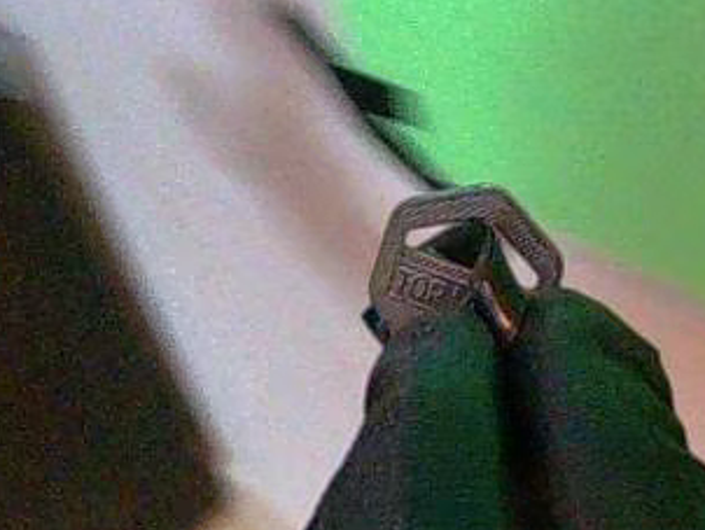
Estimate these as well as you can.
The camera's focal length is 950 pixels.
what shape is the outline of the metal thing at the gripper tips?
it's angular, a bit like a hexagon, with openings cut through it.
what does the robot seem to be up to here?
it seems to be gripping or handling a key.
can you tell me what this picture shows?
a close-up of dark gripper fingers with a dark metal piece that looks like a key head with raised lettering, in front of a blurry pale surface and a bright green area.
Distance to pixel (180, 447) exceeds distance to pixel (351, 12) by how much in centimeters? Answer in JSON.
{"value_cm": 50.4}
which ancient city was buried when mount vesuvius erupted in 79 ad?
pompeii was buried by that eruption, along with nearby towns like herculaneum.
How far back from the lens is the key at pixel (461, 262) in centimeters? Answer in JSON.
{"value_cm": 10.3}
